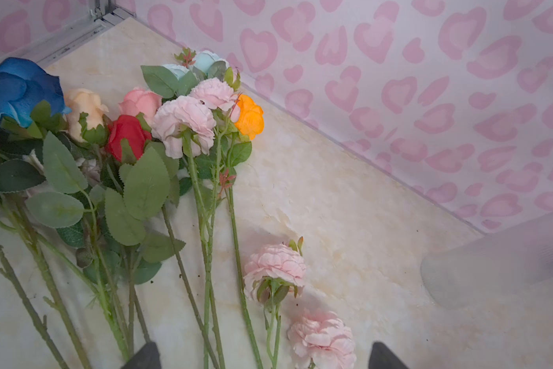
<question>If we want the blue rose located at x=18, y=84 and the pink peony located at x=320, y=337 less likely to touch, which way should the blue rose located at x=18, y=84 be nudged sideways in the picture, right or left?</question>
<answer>left</answer>
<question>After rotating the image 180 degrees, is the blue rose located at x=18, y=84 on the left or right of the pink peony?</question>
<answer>right</answer>
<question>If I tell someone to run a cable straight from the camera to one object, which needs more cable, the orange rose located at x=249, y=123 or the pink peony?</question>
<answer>the orange rose</answer>
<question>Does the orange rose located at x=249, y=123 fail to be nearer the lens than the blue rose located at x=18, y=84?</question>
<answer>yes</answer>
